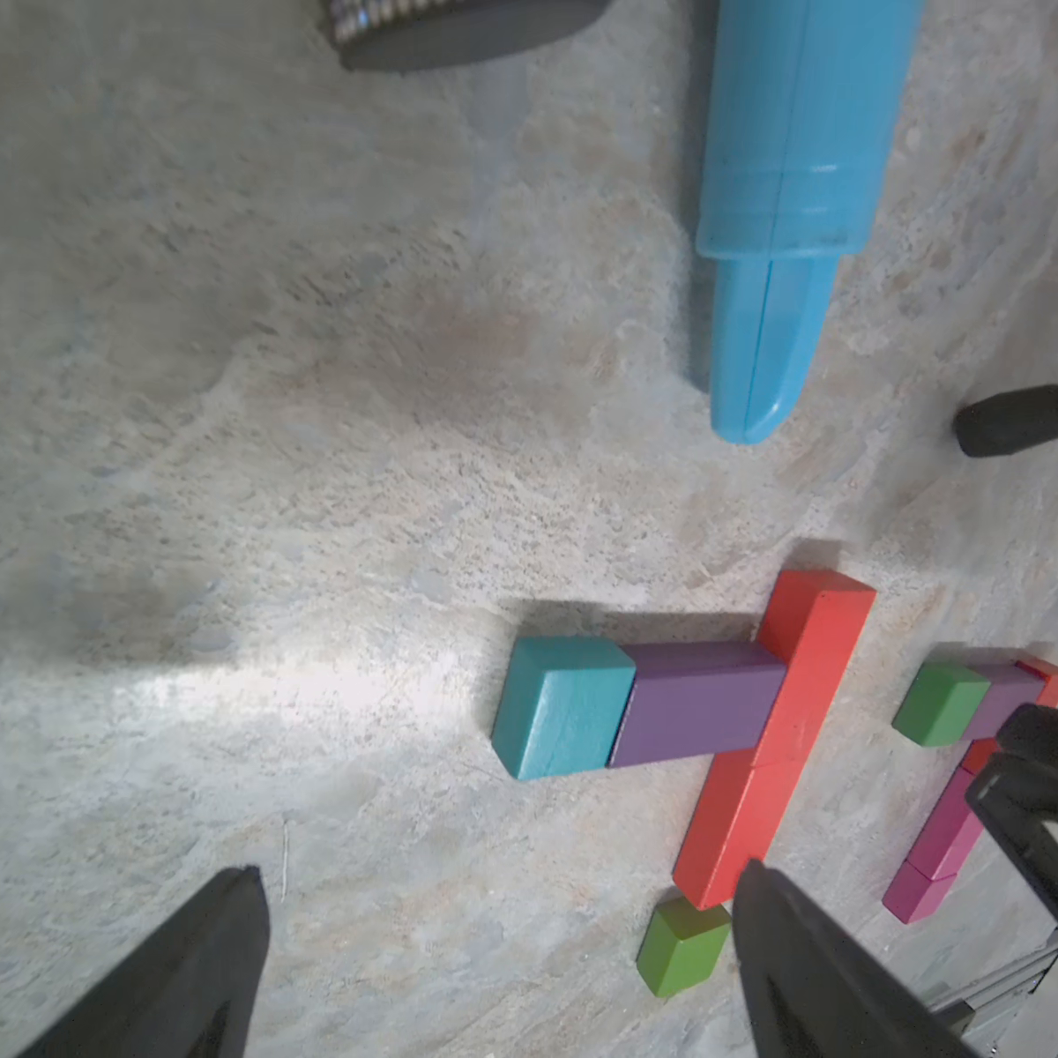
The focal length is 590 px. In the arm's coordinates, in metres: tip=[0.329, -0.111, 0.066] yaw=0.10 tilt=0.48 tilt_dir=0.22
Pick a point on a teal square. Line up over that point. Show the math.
Teal square: at (560, 718)
Going straight down, the gripper lands at: (402, 696)
Gap right in the image ≈ 0.033 m
Gap up in the image ≈ -0.007 m
Image right, in the arm's axes = (cos(yaw), sin(yaw)) = (cos(0.10), sin(0.10)) = (0.995, 0.100)
Image up, in the arm's axes = (-sin(yaw), cos(yaw)) = (-0.100, 0.995)
Move = gap right · image right + gap up · image up = 0.033 · (0.995, 0.100) + (-0.007) · (-0.100, 0.995) = (0.034, -0.004) m
Target = tip + move = (0.329, -0.111) + (0.034, -0.004) = (0.363, -0.115) m
Distance to move = √(0.034² + (-0.004)²) = 0.034 m
Lined up before the move (within 0.02 m)? 0.034 ≥ 0.02, so no
